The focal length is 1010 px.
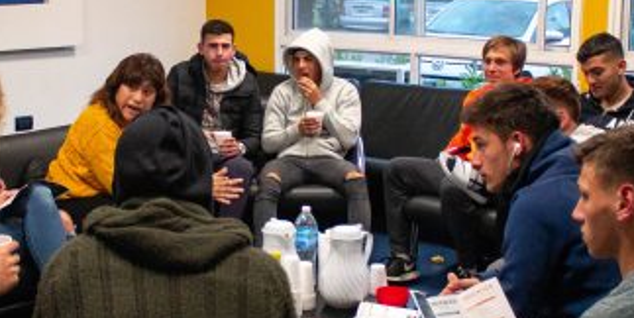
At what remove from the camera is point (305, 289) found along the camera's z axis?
319 centimetres

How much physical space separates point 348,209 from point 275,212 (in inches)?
14.2

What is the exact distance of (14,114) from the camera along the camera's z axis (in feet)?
19.6

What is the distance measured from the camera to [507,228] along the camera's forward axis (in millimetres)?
2647

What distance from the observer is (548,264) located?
2584 millimetres

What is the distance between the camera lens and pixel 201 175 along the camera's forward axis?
189 cm

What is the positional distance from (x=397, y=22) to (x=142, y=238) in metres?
5.06

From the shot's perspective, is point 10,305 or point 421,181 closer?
point 10,305

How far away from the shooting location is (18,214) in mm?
3871

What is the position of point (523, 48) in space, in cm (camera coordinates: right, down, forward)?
(97, -52, 489)

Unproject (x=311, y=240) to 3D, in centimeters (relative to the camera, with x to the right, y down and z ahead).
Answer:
(-2, 30, 369)

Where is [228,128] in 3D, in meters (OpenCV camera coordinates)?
(-0.48, -0.17, 5.47)

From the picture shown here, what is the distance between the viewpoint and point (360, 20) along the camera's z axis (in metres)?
6.73

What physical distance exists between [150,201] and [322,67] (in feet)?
11.4

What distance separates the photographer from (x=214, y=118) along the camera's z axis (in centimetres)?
545

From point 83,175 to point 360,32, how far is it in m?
2.94

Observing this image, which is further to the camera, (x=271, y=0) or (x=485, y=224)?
(x=271, y=0)

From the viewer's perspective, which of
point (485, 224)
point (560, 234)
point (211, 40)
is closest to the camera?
point (560, 234)

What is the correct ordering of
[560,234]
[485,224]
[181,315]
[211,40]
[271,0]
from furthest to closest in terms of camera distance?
[271,0] > [211,40] > [485,224] > [560,234] > [181,315]

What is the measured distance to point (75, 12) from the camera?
243 inches

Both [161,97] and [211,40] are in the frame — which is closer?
[161,97]

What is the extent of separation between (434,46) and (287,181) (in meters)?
1.71

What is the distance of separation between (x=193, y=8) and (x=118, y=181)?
5482 mm
